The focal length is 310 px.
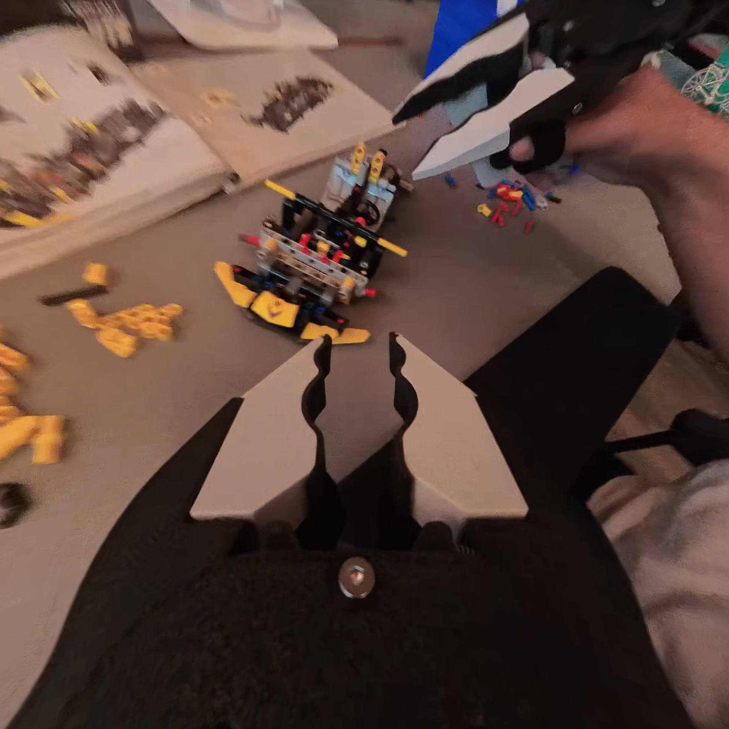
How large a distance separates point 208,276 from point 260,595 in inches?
9.18

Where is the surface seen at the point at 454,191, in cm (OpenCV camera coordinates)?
(10.7, -20.7, 36.5)

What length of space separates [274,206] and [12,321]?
0.200m

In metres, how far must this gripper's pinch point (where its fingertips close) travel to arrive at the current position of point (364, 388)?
0.077

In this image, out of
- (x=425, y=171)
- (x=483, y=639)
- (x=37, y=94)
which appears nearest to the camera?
(x=483, y=639)

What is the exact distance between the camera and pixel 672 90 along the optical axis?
0.710 feet

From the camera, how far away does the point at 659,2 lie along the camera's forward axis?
6.63 inches

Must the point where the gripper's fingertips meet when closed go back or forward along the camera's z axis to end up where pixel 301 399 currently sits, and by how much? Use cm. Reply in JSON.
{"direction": "back", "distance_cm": 6.0}

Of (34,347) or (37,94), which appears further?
(37,94)

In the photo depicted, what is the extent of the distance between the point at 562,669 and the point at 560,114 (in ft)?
0.838

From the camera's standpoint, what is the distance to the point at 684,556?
0.200 meters

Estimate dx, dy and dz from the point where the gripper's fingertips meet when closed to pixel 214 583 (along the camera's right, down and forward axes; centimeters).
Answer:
(-2.4, 4.9, -10.4)

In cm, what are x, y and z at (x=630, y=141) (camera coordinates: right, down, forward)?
(19.4, -16.3, 22.3)

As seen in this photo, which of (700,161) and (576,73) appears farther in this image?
(700,161)

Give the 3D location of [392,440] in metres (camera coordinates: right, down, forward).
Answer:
(0.018, 0.049, 0.199)

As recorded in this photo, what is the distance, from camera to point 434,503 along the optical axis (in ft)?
0.221

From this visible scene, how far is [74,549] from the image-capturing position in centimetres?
14.7

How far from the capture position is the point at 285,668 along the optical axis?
0.133 ft

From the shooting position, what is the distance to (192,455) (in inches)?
2.96

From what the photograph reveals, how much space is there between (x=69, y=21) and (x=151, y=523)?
45.4cm

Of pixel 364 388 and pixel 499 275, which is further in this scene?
pixel 499 275

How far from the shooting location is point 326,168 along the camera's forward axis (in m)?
0.323

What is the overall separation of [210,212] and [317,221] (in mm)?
92

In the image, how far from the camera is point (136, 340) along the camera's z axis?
19.3 centimetres

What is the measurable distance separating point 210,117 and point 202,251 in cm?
17.4

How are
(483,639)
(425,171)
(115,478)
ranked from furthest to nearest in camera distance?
(425,171) → (115,478) → (483,639)

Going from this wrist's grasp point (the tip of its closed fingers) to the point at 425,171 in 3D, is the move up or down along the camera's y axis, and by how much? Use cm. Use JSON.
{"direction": "up", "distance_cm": 12.2}
